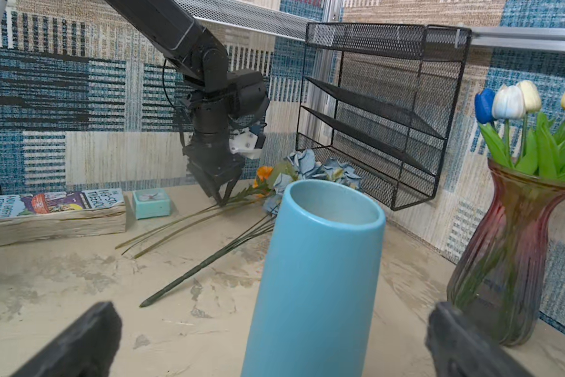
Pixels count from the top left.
Operator: Does nudging the ribbed pink vase @ column 498, row 277 on its left side, as the camera sees it, move it farther or closer, relative to the blue vase @ column 320, row 274?
Robot: Farther
Operator: When the blue vase @ column 320, row 274 is pulled away from the ribbed pink vase @ column 498, row 277, which side of the blue vase @ column 320, row 274 goes last, right or left?
Robot: Right
Operator: Would a camera move just long enough to touch the blue vase @ column 320, row 274 be too short to touch the ribbed pink vase @ column 498, row 277?
Robot: Yes
